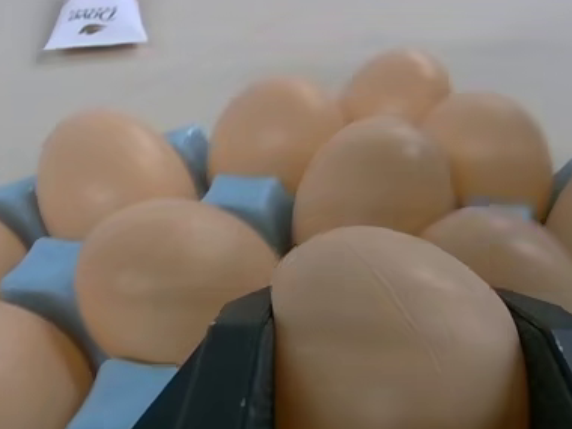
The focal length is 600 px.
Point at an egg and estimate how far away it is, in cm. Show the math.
Pixel: (389, 374)
Opposite edges: (277, 387), (523, 376)
Span in the image = sqrt((523 - 277)^2 + (387 - 376)^2) = 246 px
True span: about 3.3 cm
Distance = focal length * true span / span in the image = 600 * 3.3 / 246 = 8.0 cm
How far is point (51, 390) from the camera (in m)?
0.111
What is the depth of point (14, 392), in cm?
10.4
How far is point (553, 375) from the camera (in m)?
0.073
